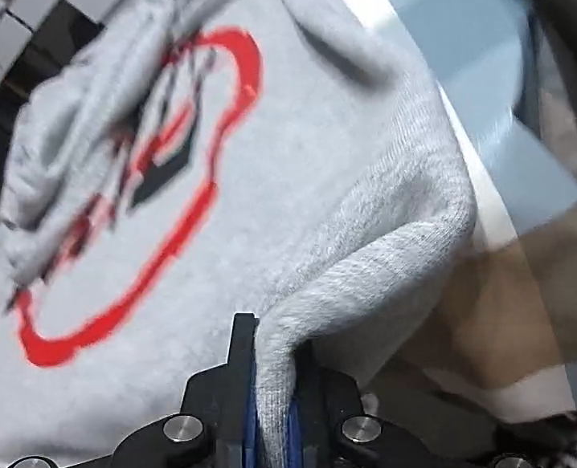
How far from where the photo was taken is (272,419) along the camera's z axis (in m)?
0.09

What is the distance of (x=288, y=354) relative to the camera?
3.93 inches

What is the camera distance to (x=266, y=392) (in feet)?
0.31

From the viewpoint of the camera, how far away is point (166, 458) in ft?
0.24

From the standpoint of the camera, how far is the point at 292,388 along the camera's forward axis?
0.10m

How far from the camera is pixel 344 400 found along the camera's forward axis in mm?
95

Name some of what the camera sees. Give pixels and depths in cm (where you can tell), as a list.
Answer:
- grey sweatshirt (297, 206)
- bed cover (498, 158): 14.0 cm
